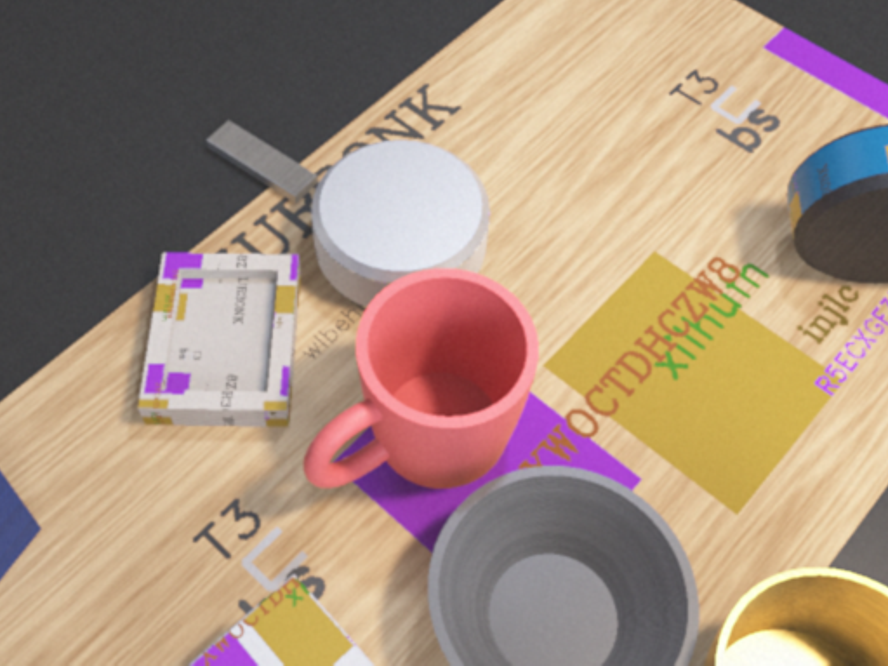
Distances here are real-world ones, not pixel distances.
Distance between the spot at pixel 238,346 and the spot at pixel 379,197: 9.7 cm
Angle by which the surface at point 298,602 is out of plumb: 90 deg
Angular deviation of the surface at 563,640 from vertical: 90 deg
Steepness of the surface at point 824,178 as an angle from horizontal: 58 deg
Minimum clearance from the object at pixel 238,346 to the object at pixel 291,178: 4.3 cm
